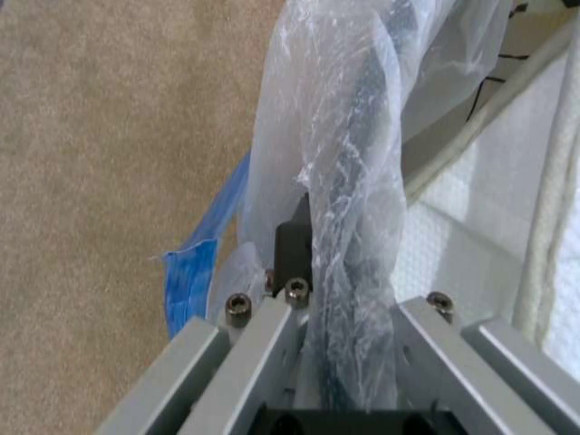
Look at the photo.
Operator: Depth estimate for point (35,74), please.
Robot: approximately 416 mm
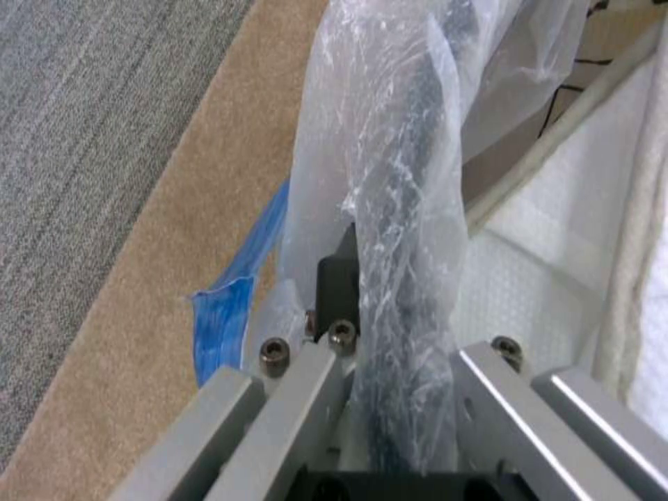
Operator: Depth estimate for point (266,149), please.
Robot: approximately 431 mm
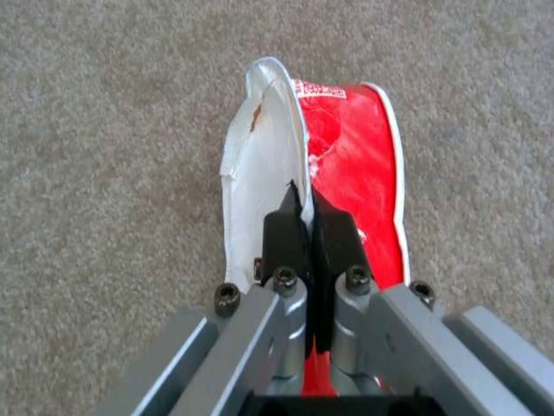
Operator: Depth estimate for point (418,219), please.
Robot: approximately 188 mm
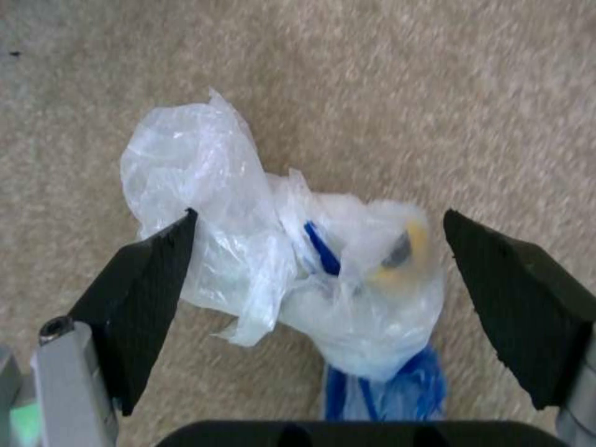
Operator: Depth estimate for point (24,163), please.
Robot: approximately 172 mm
